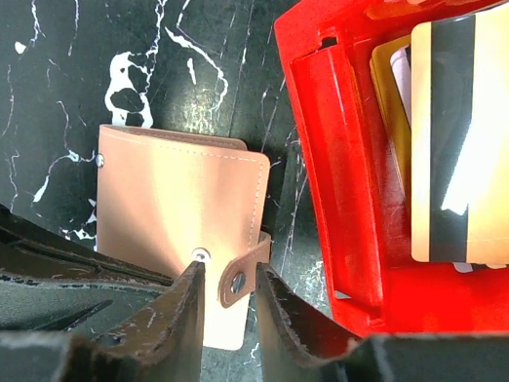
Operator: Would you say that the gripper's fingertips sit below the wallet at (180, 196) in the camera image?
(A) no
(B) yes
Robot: (B) yes
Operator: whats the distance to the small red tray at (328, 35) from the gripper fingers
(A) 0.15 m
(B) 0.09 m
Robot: (B) 0.09 m
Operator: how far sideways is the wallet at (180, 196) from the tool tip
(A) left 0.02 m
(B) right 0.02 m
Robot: (A) left 0.02 m
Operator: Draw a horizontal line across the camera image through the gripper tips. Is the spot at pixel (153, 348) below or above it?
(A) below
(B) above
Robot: (A) below
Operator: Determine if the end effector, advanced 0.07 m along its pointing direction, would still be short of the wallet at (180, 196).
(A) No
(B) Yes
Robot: (A) No
